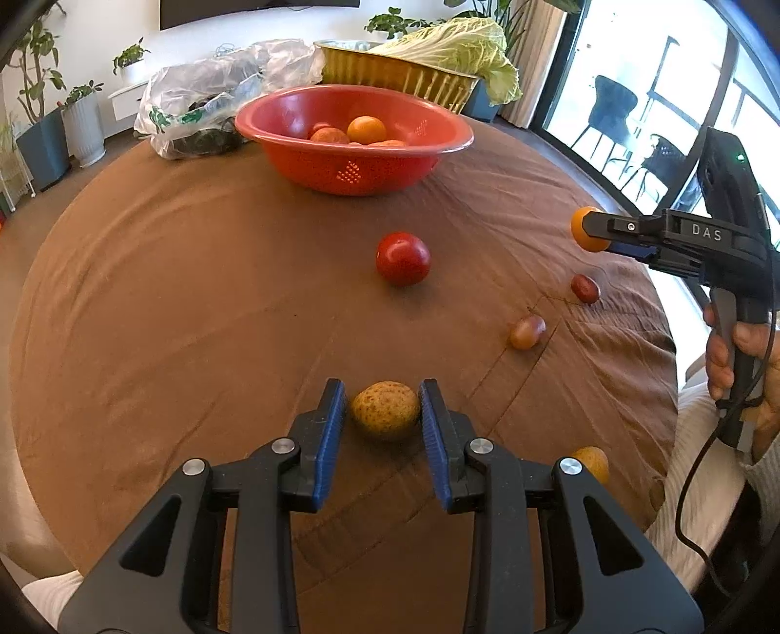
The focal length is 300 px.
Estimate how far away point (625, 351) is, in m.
0.167
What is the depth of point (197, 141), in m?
0.219
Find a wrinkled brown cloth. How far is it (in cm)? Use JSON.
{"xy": [195, 292], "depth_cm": 14.9}
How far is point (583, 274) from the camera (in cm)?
21.1
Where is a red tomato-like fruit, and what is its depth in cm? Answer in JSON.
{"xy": [403, 258], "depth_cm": 15.5}
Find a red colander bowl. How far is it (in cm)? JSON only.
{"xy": [293, 161], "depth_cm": 17.9}
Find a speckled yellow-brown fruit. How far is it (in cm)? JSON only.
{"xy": [384, 411], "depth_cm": 10.8}
